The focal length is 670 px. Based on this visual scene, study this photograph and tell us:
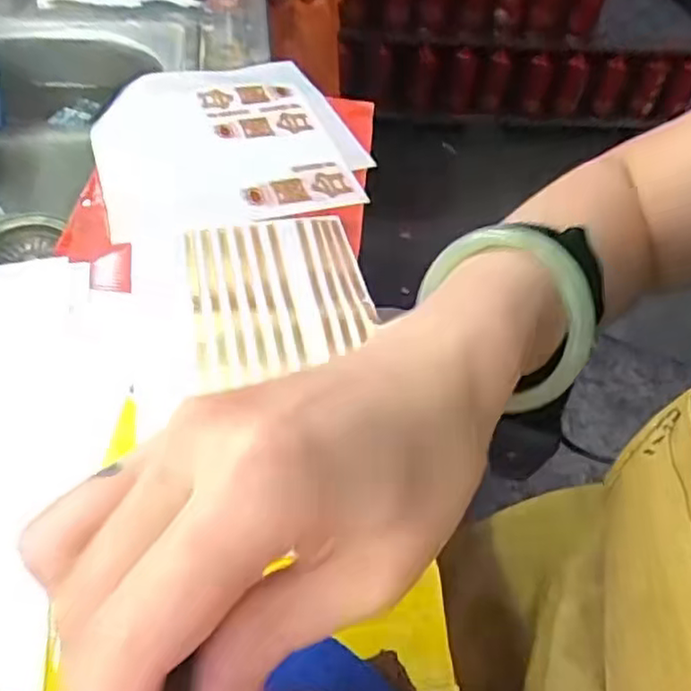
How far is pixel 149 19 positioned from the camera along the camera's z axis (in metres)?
0.757

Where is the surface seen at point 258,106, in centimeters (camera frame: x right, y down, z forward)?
(-8.1, -22.0, 62.9)

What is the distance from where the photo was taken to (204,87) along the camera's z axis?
2.098ft

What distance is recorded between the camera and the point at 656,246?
310mm

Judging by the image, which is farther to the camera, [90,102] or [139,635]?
[90,102]

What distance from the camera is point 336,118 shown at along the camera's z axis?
24.66 inches

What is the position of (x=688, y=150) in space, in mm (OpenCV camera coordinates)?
(146, -83, 293)

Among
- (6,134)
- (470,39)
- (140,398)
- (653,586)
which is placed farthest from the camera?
(470,39)

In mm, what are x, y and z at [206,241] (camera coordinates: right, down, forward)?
(-103, -77, 500)

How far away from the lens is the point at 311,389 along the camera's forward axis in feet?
0.557

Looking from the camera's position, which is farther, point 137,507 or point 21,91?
point 21,91

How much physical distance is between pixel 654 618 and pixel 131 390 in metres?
0.297

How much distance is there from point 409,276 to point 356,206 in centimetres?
103.8

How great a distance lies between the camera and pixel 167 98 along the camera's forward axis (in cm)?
61.3

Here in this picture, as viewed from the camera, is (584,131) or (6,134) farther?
(584,131)

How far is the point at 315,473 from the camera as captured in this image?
15.0cm

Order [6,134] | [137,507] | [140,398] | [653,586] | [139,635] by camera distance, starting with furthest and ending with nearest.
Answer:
[6,134], [140,398], [653,586], [137,507], [139,635]

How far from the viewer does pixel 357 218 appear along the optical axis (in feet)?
1.700

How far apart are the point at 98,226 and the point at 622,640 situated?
43.6 centimetres

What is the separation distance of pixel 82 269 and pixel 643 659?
406mm

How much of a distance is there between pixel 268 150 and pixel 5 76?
0.354 meters

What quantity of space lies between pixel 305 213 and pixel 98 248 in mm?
156

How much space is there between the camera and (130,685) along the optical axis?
0.414ft
